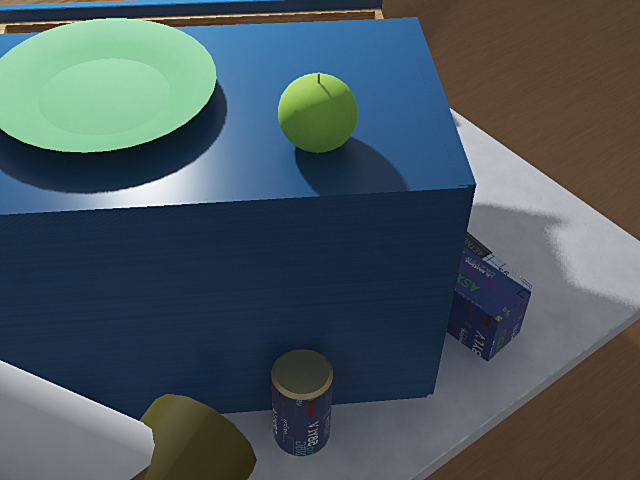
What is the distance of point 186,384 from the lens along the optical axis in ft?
3.151

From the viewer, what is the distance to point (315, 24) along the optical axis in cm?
97.9

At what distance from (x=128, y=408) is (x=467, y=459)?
99.9cm

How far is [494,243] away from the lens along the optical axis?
3.997 ft

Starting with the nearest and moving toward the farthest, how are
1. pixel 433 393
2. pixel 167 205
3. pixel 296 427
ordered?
pixel 167 205 → pixel 296 427 → pixel 433 393

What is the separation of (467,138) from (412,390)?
0.519m

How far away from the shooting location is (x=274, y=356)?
94.1 cm

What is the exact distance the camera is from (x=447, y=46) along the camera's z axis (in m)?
2.880

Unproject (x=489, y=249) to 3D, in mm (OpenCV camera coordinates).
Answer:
(240, 13, 1210)

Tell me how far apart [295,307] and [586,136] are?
190.1cm

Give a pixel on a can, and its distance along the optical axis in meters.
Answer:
(301,401), 0.889 meters

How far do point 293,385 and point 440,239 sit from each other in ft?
0.720

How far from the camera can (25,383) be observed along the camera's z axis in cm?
41.9

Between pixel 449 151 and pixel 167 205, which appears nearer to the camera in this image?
pixel 167 205

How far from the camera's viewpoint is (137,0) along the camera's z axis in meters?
1.044

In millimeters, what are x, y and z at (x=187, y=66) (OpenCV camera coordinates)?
(-139, -181, 892)

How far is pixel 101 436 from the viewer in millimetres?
425

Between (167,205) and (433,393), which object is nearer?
(167,205)
